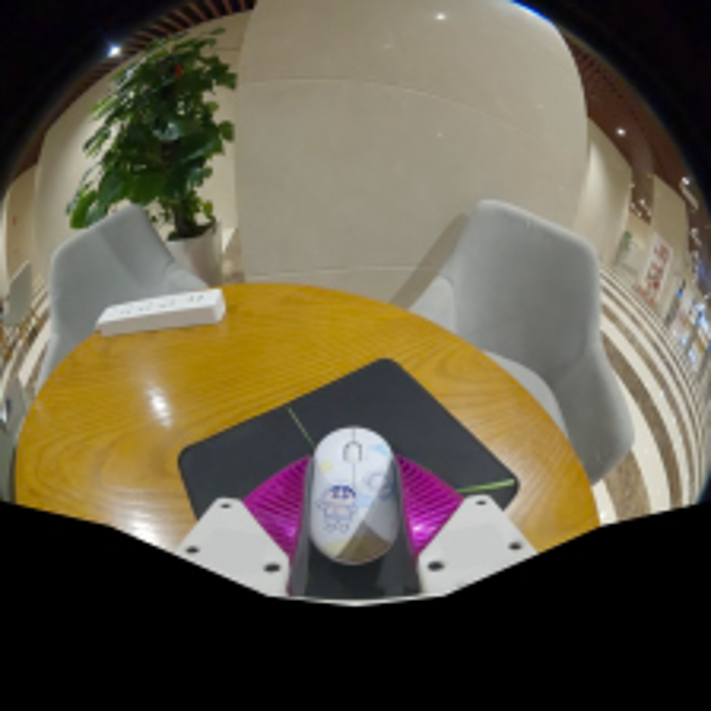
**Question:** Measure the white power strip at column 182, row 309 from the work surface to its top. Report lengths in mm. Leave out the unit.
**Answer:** 29

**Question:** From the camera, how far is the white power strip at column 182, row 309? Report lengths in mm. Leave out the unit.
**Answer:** 315

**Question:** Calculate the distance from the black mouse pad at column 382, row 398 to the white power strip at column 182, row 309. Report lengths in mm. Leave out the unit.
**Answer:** 281

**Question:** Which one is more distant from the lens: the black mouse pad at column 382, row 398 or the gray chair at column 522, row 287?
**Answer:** gray chair

